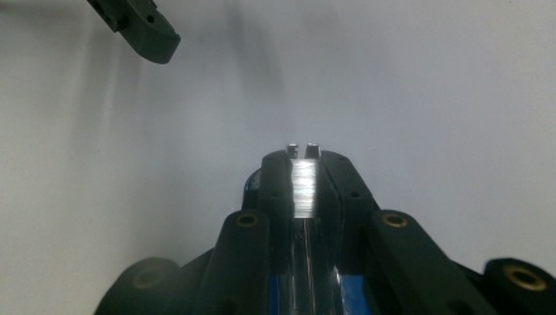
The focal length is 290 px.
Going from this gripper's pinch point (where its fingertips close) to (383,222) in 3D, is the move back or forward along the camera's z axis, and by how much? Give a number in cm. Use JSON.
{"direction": "back", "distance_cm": 4.6}

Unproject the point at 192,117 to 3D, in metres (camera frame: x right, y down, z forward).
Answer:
(-0.054, -0.025, 0.181)

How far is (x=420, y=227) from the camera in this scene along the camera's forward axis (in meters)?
0.064

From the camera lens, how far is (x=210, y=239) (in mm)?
143

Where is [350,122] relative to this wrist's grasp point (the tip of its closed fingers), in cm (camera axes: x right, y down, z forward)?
(3.6, -2.8, 6.4)

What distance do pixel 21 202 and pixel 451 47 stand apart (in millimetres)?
293

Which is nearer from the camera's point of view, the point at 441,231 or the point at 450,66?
the point at 441,231

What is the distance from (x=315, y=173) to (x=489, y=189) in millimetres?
120

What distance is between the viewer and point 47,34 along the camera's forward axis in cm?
22.5

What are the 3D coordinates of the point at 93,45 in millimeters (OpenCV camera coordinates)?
(-142, -86, 218)

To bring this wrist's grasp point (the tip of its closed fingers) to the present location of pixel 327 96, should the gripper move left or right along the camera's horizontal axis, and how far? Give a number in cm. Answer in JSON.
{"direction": "right", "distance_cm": 2.4}

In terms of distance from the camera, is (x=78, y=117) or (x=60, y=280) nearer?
(x=60, y=280)

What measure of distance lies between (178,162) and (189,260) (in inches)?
2.23

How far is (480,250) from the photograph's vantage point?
0.453 feet

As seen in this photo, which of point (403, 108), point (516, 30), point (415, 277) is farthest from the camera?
point (516, 30)

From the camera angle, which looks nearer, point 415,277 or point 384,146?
point 415,277

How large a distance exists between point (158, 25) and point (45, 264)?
12.8 centimetres

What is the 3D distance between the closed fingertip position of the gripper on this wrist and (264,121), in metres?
0.074

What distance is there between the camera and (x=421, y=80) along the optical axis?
7.57 inches

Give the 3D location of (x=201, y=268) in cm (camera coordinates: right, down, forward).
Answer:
(-1.7, 2.5, 6.4)

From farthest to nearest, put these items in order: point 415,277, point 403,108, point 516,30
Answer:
point 516,30 > point 403,108 > point 415,277

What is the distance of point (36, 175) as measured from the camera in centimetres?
16.3

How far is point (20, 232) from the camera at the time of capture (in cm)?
14.7

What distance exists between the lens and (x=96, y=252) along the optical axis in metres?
0.141

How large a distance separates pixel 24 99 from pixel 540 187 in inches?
12.67

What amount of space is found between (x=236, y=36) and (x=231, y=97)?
0.203ft

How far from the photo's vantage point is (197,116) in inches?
7.16
